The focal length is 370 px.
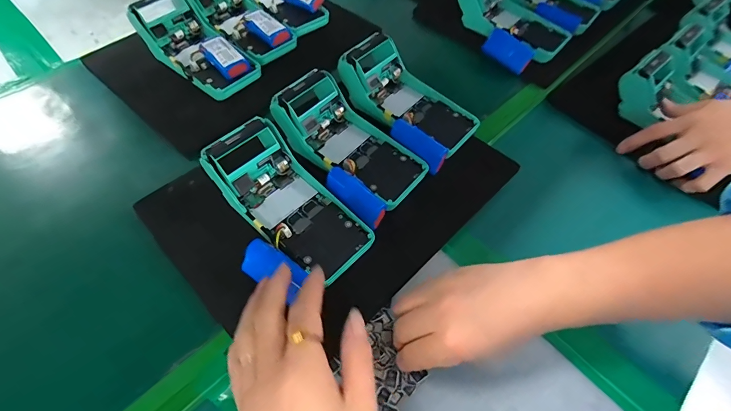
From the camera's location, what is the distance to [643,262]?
267 mm

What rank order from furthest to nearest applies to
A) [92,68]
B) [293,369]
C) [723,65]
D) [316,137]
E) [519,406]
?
[723,65] → [92,68] → [316,137] → [519,406] → [293,369]

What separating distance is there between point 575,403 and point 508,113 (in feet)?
1.17

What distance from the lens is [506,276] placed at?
0.28 meters

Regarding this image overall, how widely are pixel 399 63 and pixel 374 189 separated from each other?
181 millimetres

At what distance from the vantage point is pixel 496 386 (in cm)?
31.8

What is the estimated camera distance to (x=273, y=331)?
0.23 m

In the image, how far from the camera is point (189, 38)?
1.651 ft

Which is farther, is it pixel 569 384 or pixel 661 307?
pixel 569 384

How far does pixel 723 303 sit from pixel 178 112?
574 millimetres

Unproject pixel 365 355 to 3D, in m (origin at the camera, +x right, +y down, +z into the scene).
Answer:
(0.000, 0.097, 0.240)

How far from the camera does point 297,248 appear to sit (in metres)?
0.35

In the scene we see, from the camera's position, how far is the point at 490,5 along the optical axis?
0.56 meters

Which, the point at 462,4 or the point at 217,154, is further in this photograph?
the point at 462,4

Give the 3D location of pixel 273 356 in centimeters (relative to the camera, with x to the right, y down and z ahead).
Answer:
(-5.4, 9.0, 22.0)

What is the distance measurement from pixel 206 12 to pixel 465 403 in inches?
22.43

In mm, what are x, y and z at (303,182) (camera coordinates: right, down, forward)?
(-65, -24, 392)

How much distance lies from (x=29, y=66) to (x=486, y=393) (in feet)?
2.27

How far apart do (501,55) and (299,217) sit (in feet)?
1.22

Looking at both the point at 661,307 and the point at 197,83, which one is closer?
the point at 661,307

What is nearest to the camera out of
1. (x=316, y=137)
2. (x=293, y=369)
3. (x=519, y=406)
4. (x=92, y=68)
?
(x=293, y=369)

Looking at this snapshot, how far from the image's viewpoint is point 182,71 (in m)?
0.47

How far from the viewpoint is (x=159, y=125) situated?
1.568 ft
